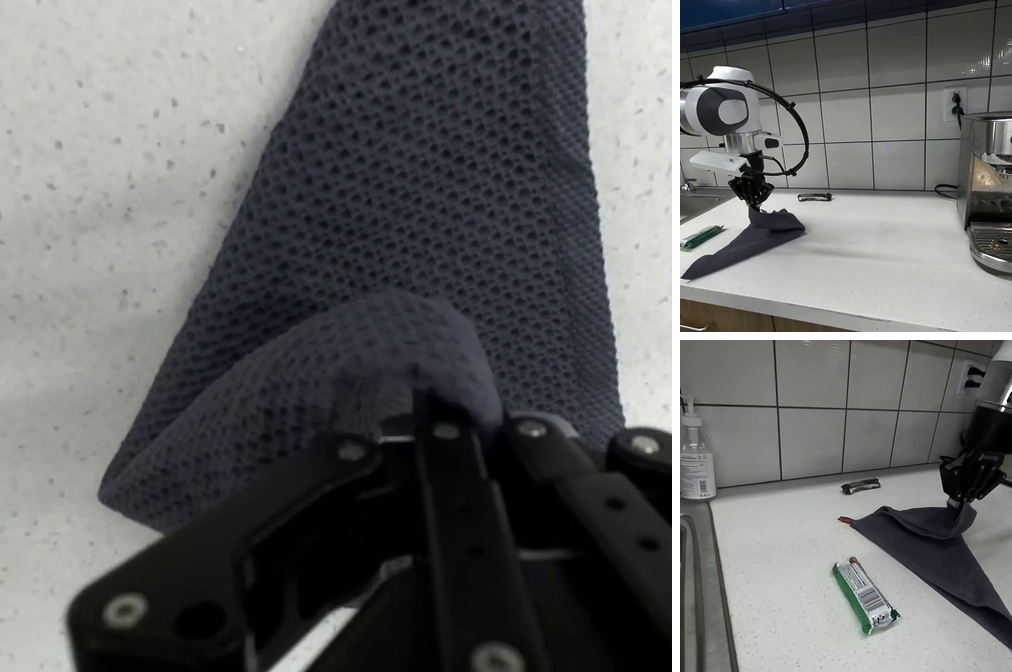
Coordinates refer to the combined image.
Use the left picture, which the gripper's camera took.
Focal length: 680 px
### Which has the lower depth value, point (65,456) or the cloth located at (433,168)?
The cloth located at (433,168)

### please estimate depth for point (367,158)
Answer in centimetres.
21.8 centimetres

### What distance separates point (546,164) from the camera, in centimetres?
22.9 centimetres

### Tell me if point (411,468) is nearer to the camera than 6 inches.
Yes

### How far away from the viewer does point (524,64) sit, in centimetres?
21.5 centimetres

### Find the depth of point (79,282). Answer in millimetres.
231 millimetres

